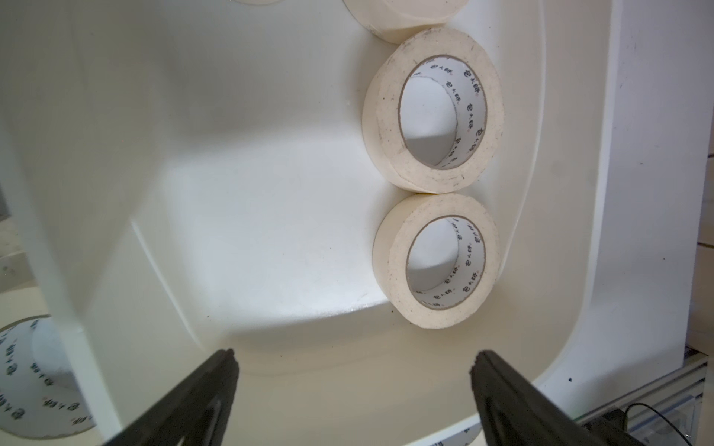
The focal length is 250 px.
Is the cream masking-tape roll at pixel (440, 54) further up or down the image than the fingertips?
up

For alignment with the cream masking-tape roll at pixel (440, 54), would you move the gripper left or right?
right

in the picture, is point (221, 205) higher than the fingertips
yes

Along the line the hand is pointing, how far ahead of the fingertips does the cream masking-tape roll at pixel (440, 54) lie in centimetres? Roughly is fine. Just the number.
16

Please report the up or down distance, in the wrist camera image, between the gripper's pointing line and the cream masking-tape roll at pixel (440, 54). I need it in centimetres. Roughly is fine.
11 up

